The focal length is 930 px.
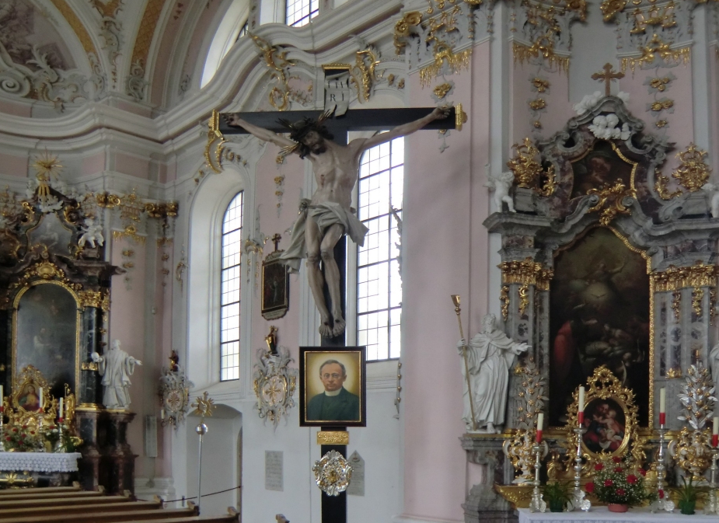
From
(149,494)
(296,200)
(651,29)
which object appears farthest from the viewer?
(149,494)

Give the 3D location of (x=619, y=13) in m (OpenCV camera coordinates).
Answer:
(2.60, -2.48, 9.27)

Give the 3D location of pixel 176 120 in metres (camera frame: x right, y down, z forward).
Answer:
(-3.02, -2.34, 15.43)

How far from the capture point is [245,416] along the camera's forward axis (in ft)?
42.8

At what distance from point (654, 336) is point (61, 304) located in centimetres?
976

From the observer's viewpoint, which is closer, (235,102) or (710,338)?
(710,338)

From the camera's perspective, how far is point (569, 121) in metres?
8.87

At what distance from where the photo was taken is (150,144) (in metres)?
16.0

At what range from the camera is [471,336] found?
877cm

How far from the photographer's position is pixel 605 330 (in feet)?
28.2

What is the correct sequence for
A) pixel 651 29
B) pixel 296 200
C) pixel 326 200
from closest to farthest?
pixel 326 200
pixel 651 29
pixel 296 200

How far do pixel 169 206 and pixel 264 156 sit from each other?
2973 millimetres

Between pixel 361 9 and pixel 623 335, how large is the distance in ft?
17.2

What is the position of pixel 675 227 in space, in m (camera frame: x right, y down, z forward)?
(2.82, -0.31, 8.25)

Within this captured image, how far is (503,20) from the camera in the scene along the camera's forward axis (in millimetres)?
9128

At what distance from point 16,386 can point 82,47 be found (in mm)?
5910

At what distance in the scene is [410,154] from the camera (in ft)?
32.3

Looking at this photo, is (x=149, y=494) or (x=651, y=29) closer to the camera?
(x=651, y=29)

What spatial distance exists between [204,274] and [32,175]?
147 inches

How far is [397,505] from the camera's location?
1019 cm

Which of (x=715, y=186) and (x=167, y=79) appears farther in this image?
(x=167, y=79)

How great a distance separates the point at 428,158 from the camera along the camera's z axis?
9.60 m

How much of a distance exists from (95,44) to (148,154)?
2.04 meters
